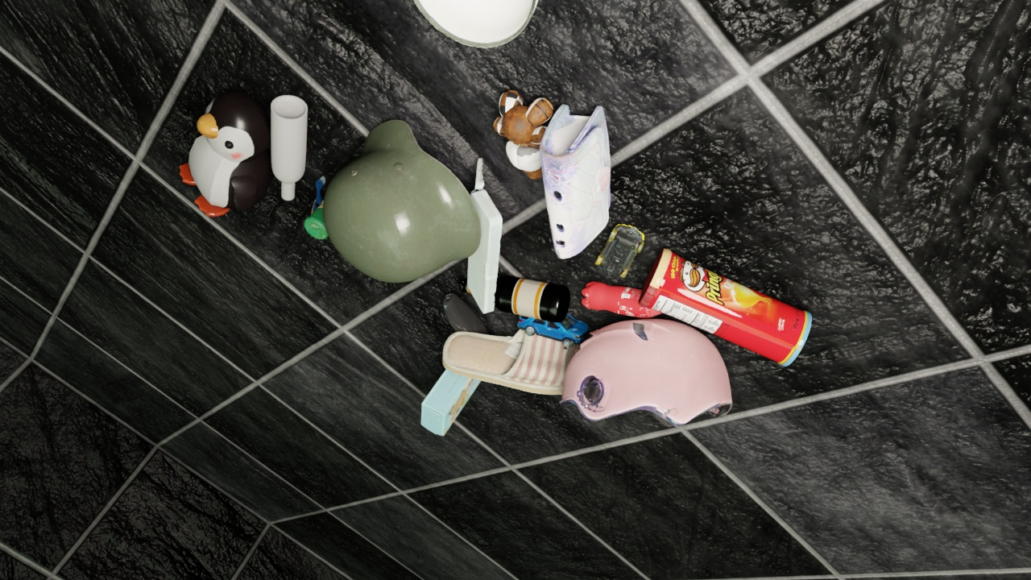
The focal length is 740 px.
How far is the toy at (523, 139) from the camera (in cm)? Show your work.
Edge pixels: (544, 97), (529, 178)
Physical size across the line of sight ~ 10.5 cm
Apparent size = sqrt((544 - 529)**2 + (178 - 97)**2) = 82 px
Distance = focal length * physical size / apparent size = 740 * 10.5 / 82 = 94.8 cm
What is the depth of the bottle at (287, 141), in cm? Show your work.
Edge pixels: (289, 94), (289, 200)
Physical size across the line of sight ~ 16.6 cm
Apparent size = 200 - 94 = 106 px
Distance = focal length * physical size / apparent size = 740 * 16.6 / 106 = 115.9 cm
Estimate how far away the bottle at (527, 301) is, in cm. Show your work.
Edge pixels: (494, 291), (570, 306)
Physical size across the line of sight ~ 12.3 cm
Apparent size = sqrt((570 - 494)**2 + (306 - 291)**2) = 77 px
Distance = focal length * physical size / apparent size = 740 * 12.3 / 77 = 118.2 cm
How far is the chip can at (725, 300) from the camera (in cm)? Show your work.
Edge pixels: (648, 275), (805, 342)
Physical size across the line of sight ~ 23.3 cm
Apparent size = sqrt((805 - 648)**2 + (342 - 275)**2) = 171 px
Distance = focal length * physical size / apparent size = 740 * 23.3 / 171 = 100.8 cm
